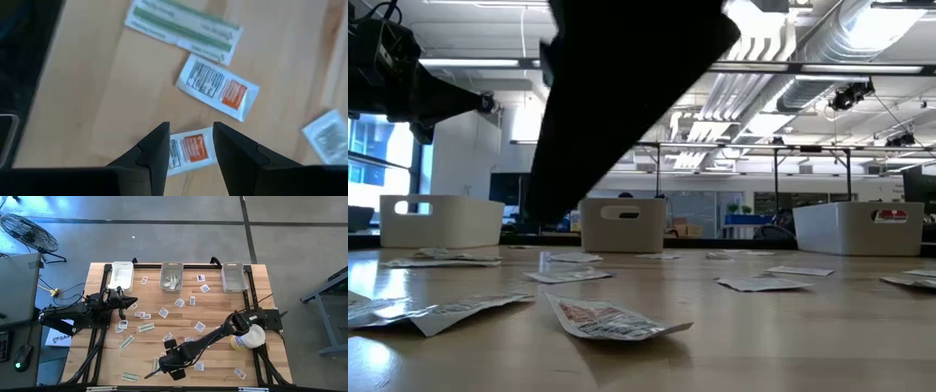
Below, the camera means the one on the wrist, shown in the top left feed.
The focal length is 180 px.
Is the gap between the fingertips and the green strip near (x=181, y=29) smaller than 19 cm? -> yes
